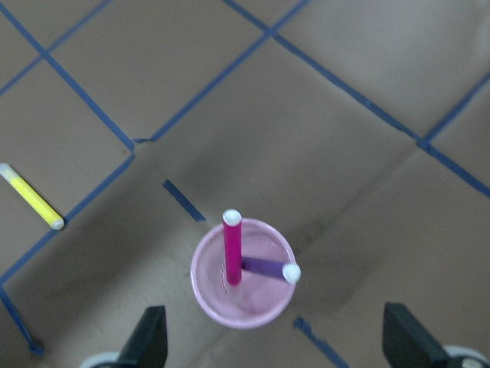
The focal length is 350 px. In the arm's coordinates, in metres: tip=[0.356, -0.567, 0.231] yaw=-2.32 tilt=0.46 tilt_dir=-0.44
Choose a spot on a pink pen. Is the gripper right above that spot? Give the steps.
Pink pen: pixel (232, 218)
Going straight down, the gripper lands at: (292, 310)
Gap right in the picture ≈ -0.040 m
Gap up in the picture ≈ 0.072 m
Picture right, in the arm's axes = (cos(yaw), sin(yaw)) = (cos(-2.32), sin(-2.32)) = (-0.681, -0.732)
Picture up, in the arm's axes = (-sin(yaw), cos(yaw)) = (0.732, -0.681)
Move = gap right × picture right + gap up × picture up = -0.040 × (-0.681, -0.732) + 0.072 × (0.732, -0.681) = (0.080, -0.020) m
New position = tip + move = (0.356, -0.567) + (0.080, -0.020) = (0.436, -0.587) m
Length of the move = √(0.080² + (-0.020)²) = 0.082 m
Lined up (within 0.02 m)? 0.082 ≥ 0.02, so no
